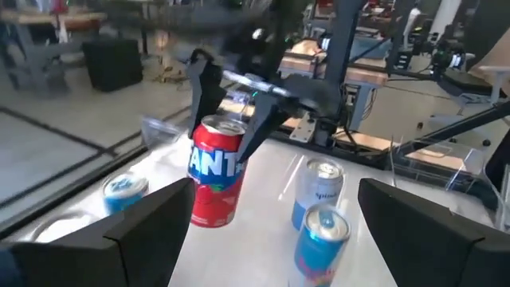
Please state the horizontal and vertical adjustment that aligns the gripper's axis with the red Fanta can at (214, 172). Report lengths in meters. 0.052 m left / 0.056 m down
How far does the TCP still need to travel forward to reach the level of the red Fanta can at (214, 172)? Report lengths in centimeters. 13.4 cm
